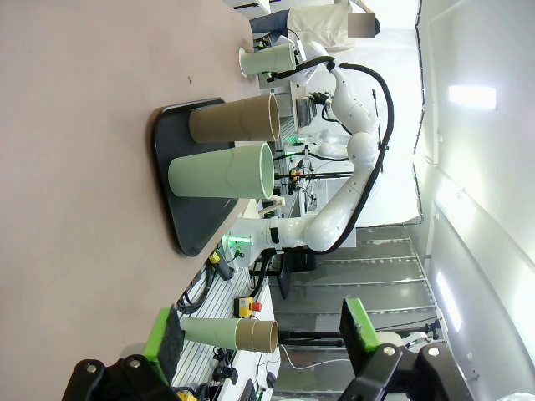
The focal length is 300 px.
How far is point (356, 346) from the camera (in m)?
0.113
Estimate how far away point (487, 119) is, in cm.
203.5
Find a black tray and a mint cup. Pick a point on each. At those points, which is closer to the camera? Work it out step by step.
Black tray: at (196, 217), depth: about 59.8 cm
Mint cup: at (240, 171), depth: about 41.6 cm
Compare the depths: 41.6 < 59.8
Closer to the camera: mint cup
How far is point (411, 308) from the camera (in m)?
3.463
